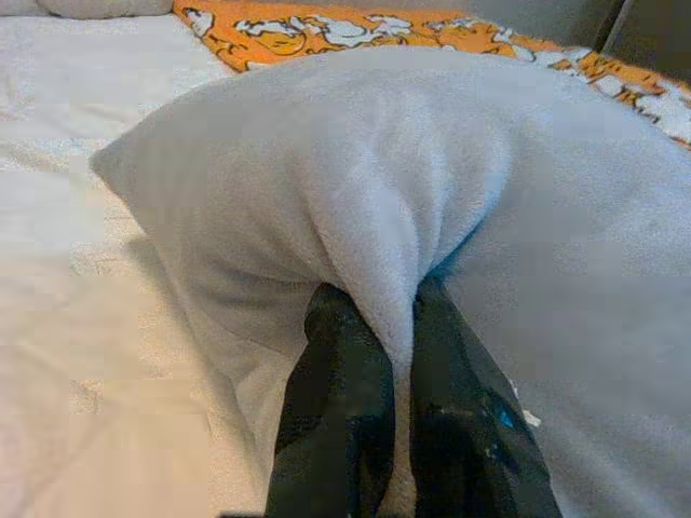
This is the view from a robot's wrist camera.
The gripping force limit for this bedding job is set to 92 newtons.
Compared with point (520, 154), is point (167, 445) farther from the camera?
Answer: yes
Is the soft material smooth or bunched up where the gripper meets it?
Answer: Bunched up
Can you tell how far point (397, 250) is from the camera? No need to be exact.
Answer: 8 centimeters
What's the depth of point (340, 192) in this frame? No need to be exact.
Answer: 8 centimeters
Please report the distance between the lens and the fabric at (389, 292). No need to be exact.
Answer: 7 centimeters
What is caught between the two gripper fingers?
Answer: Part of the pillow
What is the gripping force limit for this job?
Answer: The gripping force limit is 92 newtons.
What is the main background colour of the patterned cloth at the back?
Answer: Orange
